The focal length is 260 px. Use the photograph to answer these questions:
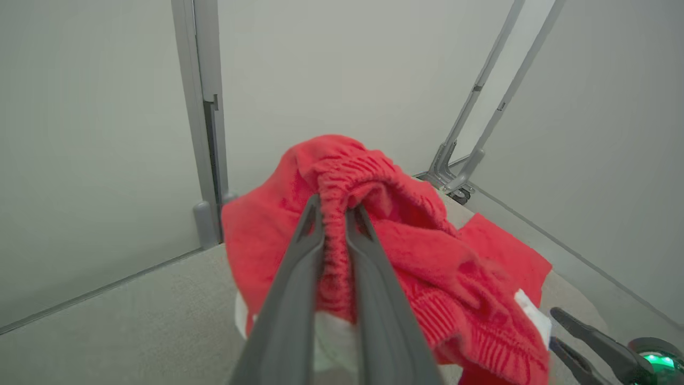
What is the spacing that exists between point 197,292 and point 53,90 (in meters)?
0.280

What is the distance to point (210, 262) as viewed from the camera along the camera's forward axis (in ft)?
1.245

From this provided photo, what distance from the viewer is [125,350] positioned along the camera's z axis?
27.2cm

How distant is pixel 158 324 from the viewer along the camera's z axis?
298 millimetres

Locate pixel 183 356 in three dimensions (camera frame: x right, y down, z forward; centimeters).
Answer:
(-17.3, 18.9, 27.6)

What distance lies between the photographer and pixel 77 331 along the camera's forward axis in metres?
0.280

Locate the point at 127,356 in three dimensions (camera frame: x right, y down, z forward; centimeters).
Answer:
(-23.1, 18.6, 26.7)

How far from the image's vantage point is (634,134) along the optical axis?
603mm

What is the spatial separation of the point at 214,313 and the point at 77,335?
0.490ft

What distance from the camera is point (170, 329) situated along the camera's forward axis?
0.296 m

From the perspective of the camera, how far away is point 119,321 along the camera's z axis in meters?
0.296

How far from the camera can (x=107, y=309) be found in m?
0.305

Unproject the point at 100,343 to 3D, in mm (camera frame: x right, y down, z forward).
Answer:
(-269, 178, 273)

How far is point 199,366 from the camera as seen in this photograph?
10.63 inches
